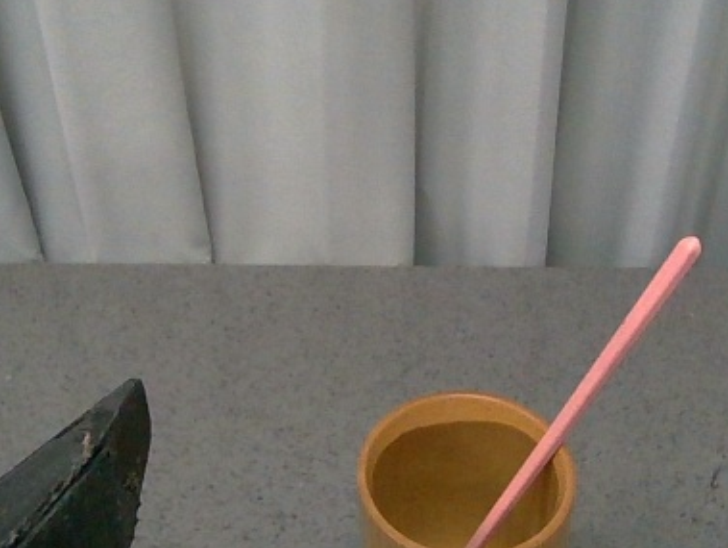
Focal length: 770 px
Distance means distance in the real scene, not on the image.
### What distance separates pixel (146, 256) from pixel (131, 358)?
approximately 12.3 cm

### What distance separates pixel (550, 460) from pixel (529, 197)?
approximately 33.8 cm

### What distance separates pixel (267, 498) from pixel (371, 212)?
approximately 25.3 cm

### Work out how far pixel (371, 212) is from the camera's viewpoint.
approximately 61.3 cm

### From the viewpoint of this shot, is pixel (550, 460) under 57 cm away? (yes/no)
yes

